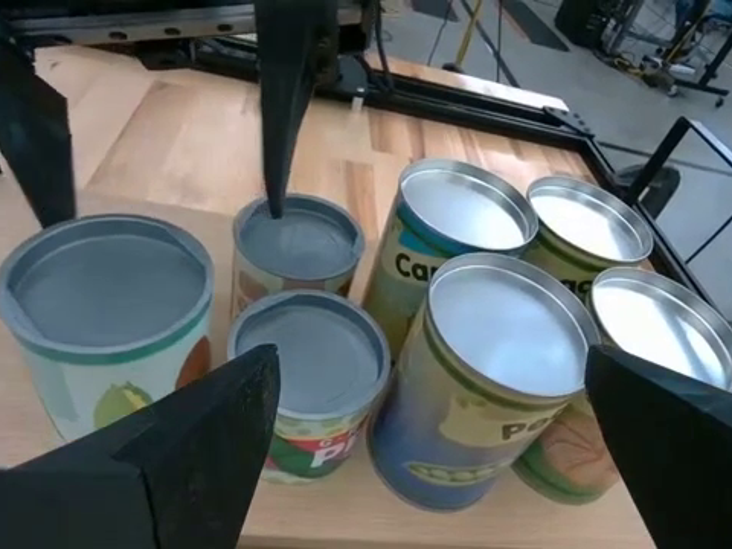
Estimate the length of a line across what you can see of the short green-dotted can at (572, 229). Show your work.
Physical span ≈ 5.5 cm
Edge pixels: (528, 199), (622, 264)
Span in the image = √((622 - 528)² + (264 - 199)²) = 114 px
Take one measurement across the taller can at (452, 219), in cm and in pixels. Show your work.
Physical span ≈ 9.0 cm
Edge pixels: (367, 289), (501, 179)
Span in the image = √((501 - 367)² + (289 - 179)²) = 173 px
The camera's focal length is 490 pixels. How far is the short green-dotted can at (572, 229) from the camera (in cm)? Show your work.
Depth = focal length × physical span / span in the image = 490 × 5.5 / 114 = 23.6 cm
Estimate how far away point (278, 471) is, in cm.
20.4
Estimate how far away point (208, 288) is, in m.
0.174
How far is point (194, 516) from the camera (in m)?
0.069
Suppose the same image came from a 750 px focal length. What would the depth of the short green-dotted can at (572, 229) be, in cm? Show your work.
Depth = focal length × physical span / span in the image = 750 × 5.5 / 114 = 36.2 cm
